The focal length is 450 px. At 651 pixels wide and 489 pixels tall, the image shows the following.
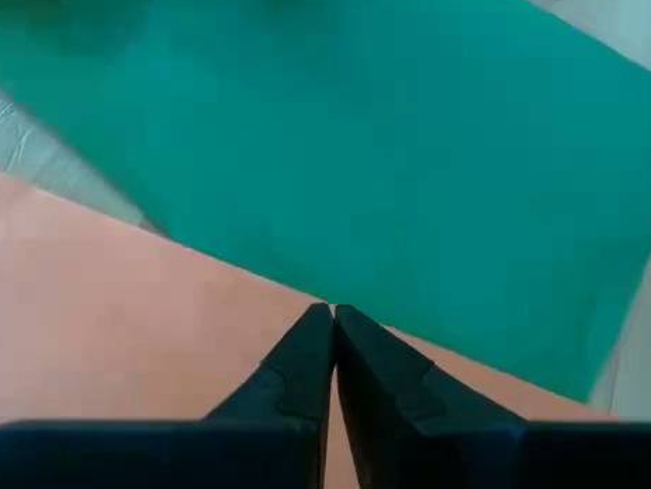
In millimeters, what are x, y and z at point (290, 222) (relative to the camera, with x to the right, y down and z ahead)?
(-14, -9, 180)

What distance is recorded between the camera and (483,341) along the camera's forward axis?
17.9 cm

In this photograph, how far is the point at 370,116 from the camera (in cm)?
20.9

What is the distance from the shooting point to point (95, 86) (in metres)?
0.184

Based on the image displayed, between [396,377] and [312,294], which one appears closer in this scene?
[396,377]

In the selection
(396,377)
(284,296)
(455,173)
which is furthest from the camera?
(455,173)

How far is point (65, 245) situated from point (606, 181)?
23.8 cm

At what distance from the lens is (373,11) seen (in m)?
0.235

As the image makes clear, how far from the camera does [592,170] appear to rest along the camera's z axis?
225mm

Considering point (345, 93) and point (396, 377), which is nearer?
point (396, 377)

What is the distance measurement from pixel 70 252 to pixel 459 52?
205mm

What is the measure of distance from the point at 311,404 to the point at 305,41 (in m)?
0.197

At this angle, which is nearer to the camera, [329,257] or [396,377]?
[396,377]

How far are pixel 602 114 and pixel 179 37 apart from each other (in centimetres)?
21.2

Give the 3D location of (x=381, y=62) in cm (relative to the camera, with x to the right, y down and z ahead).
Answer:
(2.7, -8.8, 22.3)

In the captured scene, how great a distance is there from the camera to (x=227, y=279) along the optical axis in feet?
0.542

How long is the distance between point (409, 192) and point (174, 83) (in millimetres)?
112

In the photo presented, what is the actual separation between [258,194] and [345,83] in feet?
0.239

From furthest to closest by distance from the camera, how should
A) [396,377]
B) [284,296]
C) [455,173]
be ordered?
[455,173] > [284,296] > [396,377]

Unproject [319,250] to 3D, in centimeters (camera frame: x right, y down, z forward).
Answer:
(-0.3, 0.2, 17.8)

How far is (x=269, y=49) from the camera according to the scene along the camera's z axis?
0.693 feet

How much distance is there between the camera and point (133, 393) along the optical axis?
0.143 metres

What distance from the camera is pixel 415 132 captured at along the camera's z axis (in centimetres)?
21.1
